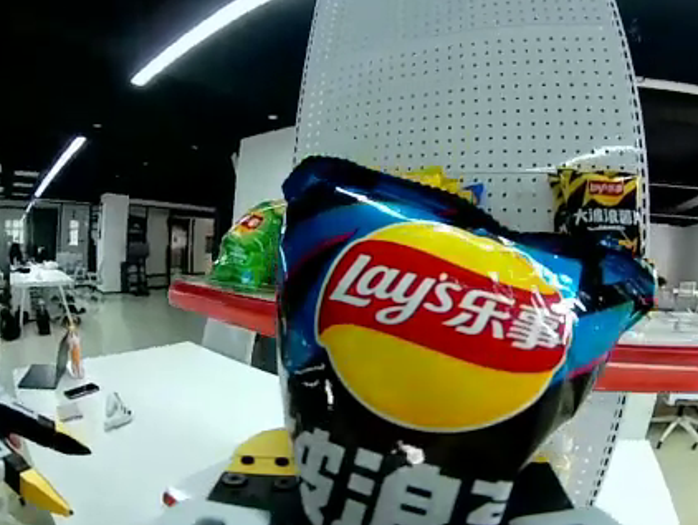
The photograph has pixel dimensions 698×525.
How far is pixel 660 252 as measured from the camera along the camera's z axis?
184.00 inches

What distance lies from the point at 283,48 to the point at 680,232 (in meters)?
7.21

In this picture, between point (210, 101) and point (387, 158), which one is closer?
point (387, 158)

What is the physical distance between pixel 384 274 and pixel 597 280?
0.06m

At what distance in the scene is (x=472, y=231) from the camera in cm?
8.1

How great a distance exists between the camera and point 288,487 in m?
0.07

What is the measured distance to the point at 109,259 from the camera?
634.3cm

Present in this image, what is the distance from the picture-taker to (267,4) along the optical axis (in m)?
1.40

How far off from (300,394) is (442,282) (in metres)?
0.04

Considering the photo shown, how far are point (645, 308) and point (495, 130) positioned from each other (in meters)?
0.53

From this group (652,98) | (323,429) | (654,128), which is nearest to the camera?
(323,429)

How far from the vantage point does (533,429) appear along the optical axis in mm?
50

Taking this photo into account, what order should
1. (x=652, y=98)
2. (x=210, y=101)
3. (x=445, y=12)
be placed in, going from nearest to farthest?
1. (x=445, y=12)
2. (x=652, y=98)
3. (x=210, y=101)

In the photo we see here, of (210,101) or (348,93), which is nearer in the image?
(348,93)

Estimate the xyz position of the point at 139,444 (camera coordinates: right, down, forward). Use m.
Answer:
(-0.663, 0.548, 0.823)

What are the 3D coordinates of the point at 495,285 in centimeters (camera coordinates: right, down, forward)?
(3.0, 0.5, 6.7)

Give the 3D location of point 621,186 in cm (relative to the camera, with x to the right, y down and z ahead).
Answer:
(35.1, -10.1, 34.6)

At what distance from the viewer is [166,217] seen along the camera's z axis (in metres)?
6.98

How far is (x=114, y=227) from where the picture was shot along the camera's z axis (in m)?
6.41

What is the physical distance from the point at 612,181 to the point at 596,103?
0.581ft

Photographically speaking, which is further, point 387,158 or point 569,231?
point 387,158

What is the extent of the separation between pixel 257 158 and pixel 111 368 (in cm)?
262.7

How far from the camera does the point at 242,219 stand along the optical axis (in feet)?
1.75
